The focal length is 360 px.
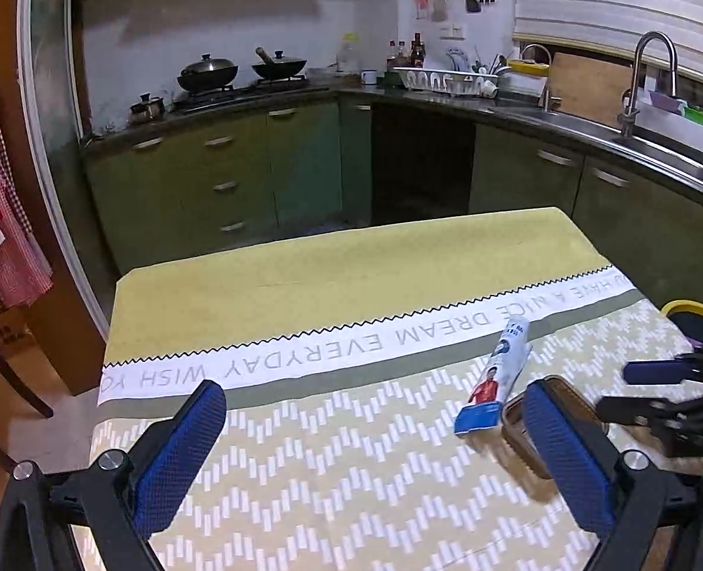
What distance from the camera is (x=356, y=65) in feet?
7.048

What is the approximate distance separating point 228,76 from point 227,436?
1.844 meters

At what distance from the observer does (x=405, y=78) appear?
63.05 inches

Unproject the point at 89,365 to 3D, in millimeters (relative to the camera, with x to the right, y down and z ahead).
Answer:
(-1004, 300, 1090)

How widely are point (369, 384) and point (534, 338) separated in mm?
168

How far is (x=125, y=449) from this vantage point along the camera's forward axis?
23.0cm

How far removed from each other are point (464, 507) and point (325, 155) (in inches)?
72.65

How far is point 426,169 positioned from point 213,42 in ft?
4.822

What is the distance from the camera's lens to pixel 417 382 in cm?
28.8

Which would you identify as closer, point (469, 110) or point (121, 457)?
point (121, 457)

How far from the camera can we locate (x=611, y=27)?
0.915m

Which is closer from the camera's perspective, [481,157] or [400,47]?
[481,157]

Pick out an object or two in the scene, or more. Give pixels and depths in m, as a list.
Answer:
- table (318,274): 0.405 m

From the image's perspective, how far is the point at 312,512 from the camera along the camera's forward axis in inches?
7.91

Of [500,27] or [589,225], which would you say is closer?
[589,225]

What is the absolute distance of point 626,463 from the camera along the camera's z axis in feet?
0.187

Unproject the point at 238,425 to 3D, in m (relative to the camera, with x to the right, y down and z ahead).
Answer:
(-0.089, 0.109, 0.258)

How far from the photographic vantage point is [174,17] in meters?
1.426
